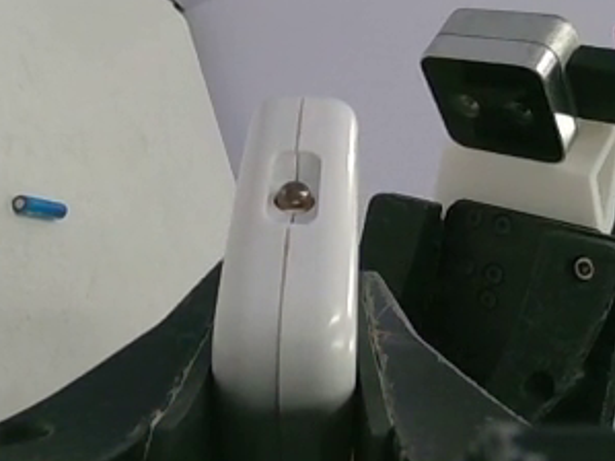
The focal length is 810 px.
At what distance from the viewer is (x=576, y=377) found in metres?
0.213

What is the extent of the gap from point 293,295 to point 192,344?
0.052 ft

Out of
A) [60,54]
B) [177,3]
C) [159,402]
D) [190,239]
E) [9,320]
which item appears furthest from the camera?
[177,3]

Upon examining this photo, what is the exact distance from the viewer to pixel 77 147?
56.9 cm

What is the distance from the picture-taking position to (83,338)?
0.484m

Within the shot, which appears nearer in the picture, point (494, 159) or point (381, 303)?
point (381, 303)

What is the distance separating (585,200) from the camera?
23.8 cm

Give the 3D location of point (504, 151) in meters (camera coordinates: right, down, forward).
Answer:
(0.062, -0.025, 0.250)

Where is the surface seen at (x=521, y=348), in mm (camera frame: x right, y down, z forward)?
(57, 31, 214)

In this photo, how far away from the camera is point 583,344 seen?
207 mm

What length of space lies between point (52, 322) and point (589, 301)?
0.331m

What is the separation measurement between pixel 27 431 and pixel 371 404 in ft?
0.110

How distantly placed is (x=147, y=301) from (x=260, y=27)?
50.7 centimetres

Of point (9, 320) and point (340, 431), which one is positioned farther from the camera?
point (9, 320)

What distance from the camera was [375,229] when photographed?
0.249 meters

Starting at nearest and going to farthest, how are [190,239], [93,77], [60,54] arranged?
[60,54] → [93,77] → [190,239]

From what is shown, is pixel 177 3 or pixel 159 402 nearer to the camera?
pixel 159 402

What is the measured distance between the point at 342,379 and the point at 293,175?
29 millimetres

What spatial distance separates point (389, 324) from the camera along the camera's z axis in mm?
111

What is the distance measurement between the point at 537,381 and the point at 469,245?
50 millimetres

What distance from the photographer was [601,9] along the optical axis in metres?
0.870

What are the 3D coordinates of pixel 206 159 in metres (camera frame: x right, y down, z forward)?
(-0.105, -0.075, 0.848)

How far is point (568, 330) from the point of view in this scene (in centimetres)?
21.0
